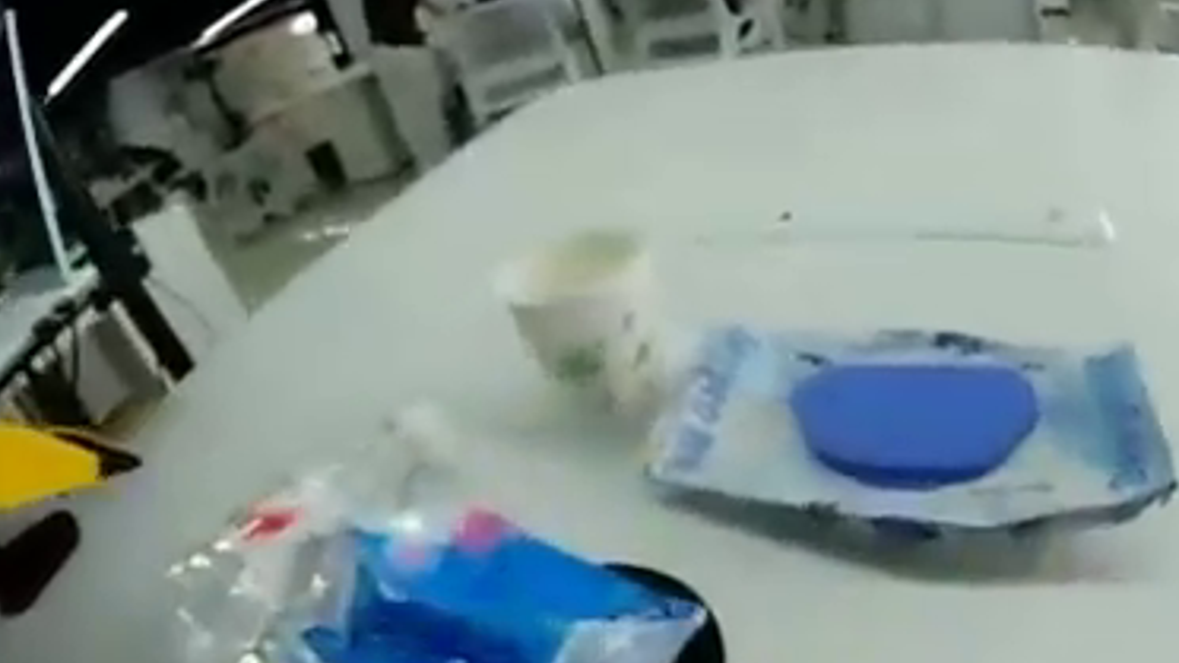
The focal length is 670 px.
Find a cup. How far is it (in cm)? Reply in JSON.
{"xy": [581, 296], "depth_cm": 27.7}
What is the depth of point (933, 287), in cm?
32.3
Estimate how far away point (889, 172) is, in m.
0.445
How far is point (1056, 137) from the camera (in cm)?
41.0
